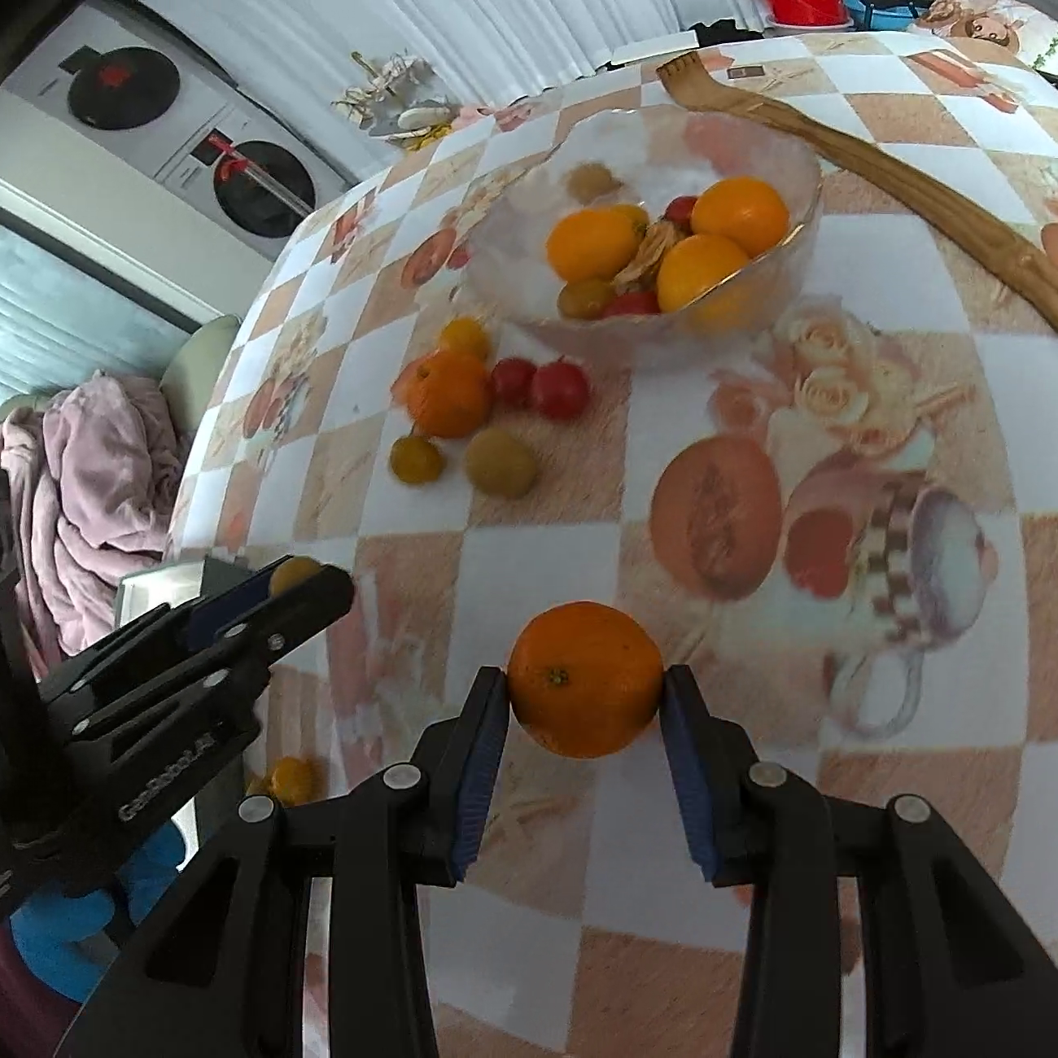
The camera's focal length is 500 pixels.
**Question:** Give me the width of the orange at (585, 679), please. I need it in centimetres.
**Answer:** Roughly 3.6 cm.

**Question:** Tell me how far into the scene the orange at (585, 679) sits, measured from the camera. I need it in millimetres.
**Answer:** Roughly 108 mm.

